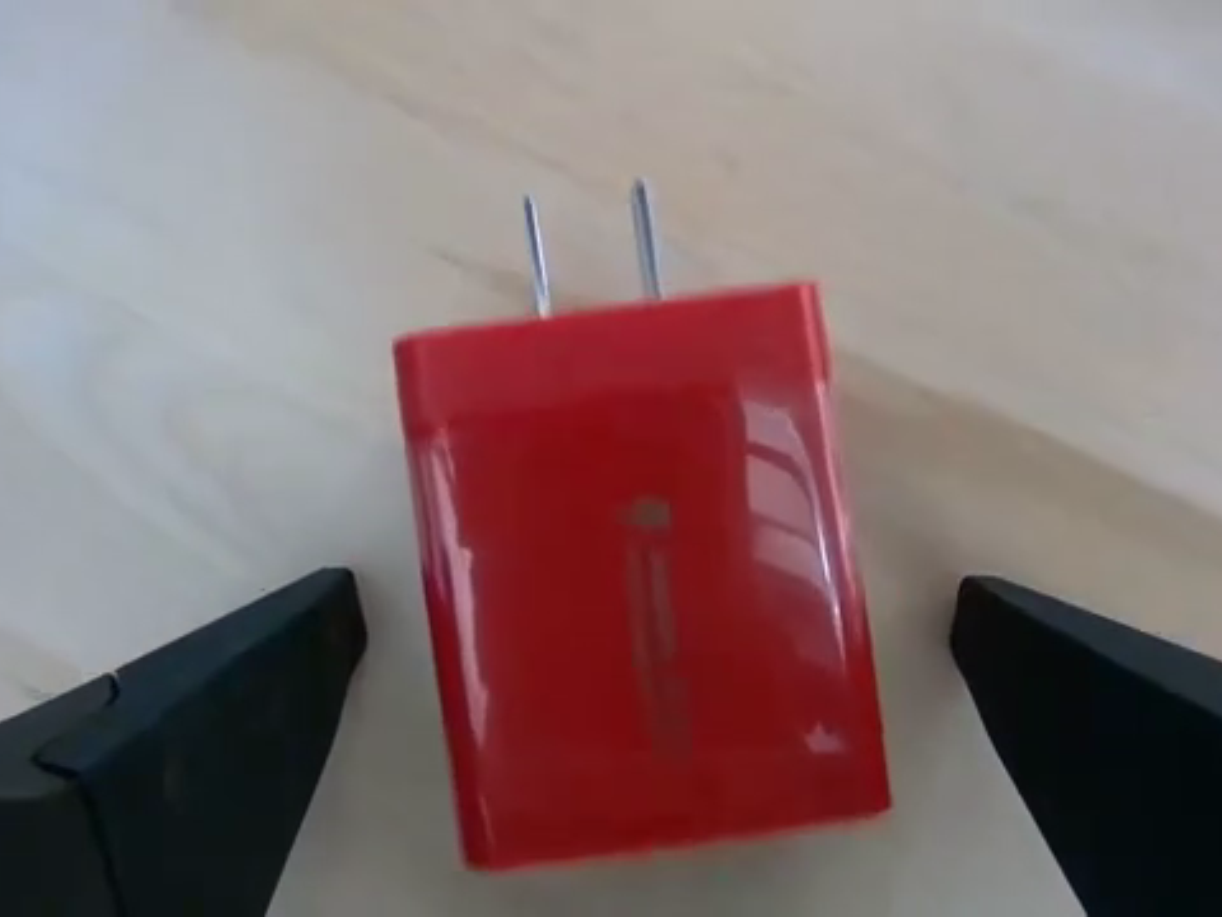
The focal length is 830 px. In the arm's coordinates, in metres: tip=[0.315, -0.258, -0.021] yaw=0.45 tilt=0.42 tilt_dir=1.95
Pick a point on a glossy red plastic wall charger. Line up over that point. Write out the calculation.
Glossy red plastic wall charger: at (635, 574)
Going straight down, the gripper lands at: (652, 608)
Error right in the picture ≈ -0.005 m
Error up in the picture ≈ 0.007 m
Picture right, in the arm's axes = (cos(yaw), sin(yaw)) = (cos(0.45), sin(0.45)) = (0.900, 0.435)
Picture up, in the arm's axes = (-sin(yaw), cos(yaw)) = (-0.435, 0.900)
Move = error right × picture right + error up × picture up = -0.005 × (0.900, 0.435) + 0.007 × (-0.435, 0.900) = (-0.008, 0.004) m
Target = tip + move = (0.315, -0.258) + (-0.008, 0.004) = (0.307, -0.254) m
Distance to move = √((-0.008)² + 0.004²) = 0.009 m
Already lined up (within 0.02 m)? 0.009 < 0.02, so yes
